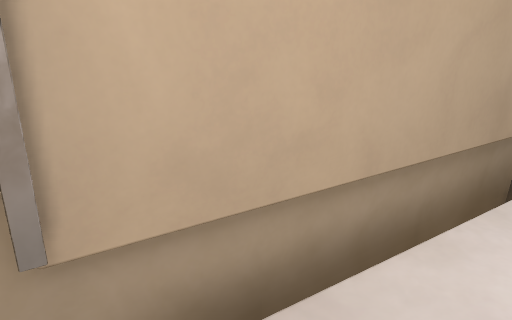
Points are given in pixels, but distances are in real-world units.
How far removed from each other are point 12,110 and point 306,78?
0.612 metres

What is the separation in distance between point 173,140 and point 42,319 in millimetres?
638

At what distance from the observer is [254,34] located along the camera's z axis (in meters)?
0.768

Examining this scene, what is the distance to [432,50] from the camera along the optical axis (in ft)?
3.710

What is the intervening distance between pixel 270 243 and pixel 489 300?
772 millimetres

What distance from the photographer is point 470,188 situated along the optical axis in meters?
2.152

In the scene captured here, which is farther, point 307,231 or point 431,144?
point 307,231

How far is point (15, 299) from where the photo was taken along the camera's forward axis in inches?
35.33

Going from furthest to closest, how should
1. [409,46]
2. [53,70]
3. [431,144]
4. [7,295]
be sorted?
[431,144], [409,46], [7,295], [53,70]

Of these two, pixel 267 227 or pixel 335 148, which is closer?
pixel 335 148

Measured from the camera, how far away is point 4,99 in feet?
1.566

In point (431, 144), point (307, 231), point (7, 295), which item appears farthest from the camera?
point (307, 231)

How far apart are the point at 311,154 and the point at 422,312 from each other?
458 millimetres

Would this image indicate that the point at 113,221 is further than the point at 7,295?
No

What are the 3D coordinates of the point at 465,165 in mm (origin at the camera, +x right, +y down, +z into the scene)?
(1170, 31, 2030)

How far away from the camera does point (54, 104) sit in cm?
59.9

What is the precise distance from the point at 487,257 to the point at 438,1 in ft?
2.423

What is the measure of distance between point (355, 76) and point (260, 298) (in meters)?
0.905

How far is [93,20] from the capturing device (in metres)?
0.595

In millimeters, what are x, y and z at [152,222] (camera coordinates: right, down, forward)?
(-218, 131, 764)

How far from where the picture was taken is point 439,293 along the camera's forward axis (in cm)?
68.5

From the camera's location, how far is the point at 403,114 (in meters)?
1.145

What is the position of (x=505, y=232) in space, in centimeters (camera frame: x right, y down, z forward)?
(62.4, 18.1, 90.8)
